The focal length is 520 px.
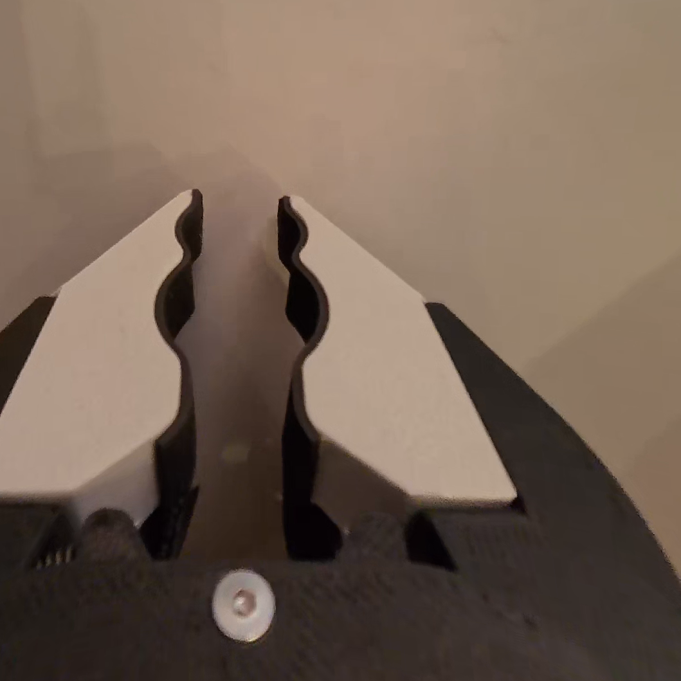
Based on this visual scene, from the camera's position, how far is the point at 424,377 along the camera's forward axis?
0.085m

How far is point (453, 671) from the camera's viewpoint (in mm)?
54

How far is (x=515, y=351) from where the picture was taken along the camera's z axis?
0.166m

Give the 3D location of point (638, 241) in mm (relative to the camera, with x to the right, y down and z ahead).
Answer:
(90, -34, 179)

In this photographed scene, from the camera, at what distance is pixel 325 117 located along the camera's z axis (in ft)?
0.523

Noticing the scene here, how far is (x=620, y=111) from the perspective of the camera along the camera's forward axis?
0.602ft

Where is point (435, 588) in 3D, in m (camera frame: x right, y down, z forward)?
(0.008, 0.023, 0.059)

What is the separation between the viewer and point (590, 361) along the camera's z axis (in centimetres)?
17.2

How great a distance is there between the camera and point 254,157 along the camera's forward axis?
153 mm

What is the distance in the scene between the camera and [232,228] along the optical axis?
149 mm

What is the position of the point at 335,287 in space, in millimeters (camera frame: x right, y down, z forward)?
(-1, -11, 99)

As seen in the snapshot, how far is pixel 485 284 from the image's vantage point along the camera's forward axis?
16.7 cm
